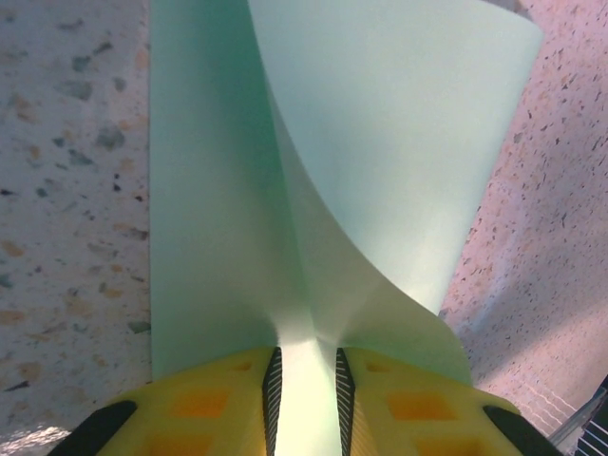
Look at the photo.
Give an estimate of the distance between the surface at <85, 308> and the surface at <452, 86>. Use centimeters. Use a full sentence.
The vector from the surface at <85, 308> to the surface at <452, 86> has a length of 8.9 cm.
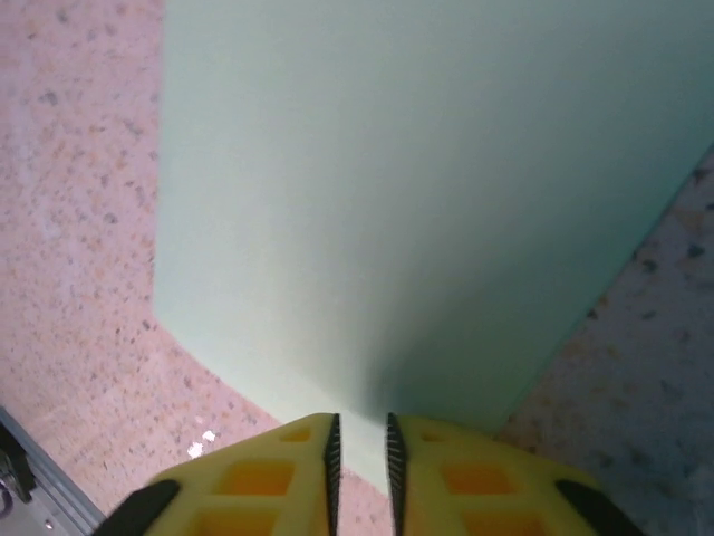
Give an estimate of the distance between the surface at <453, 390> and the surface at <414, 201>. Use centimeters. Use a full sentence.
The vector from the surface at <453, 390> to the surface at <414, 201> has a length of 3.7 cm.
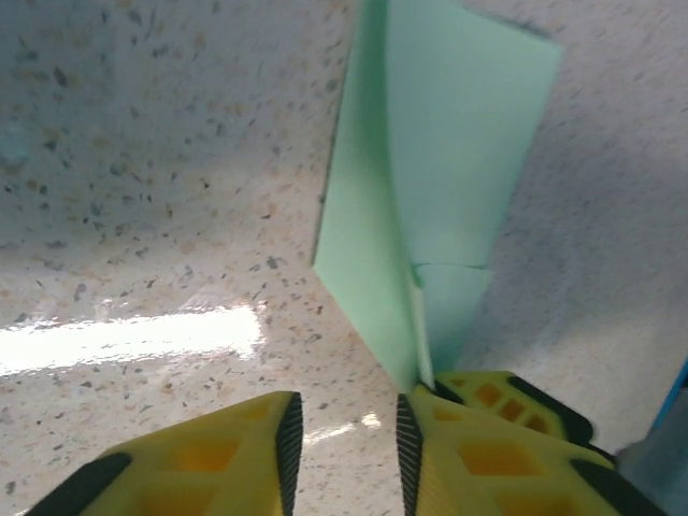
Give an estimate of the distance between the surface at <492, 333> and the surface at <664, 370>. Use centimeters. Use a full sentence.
The vector from the surface at <492, 333> to the surface at <664, 370> has a length of 38.2 cm.
